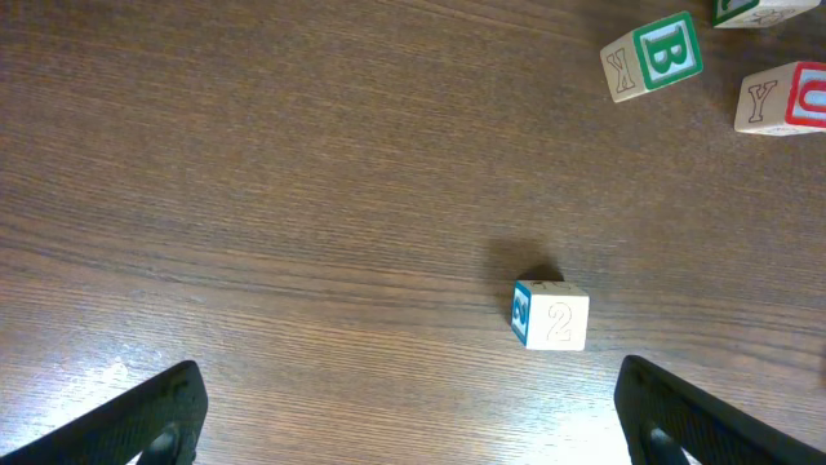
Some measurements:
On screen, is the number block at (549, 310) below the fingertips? No
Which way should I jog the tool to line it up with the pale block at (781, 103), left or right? right
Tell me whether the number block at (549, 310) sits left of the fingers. No
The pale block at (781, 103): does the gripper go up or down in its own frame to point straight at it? up
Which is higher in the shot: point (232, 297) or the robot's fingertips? Point (232, 297)
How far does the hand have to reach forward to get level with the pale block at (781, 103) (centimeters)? 14.4
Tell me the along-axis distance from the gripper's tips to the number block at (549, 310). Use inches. 4.0
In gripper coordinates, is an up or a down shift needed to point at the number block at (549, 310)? down
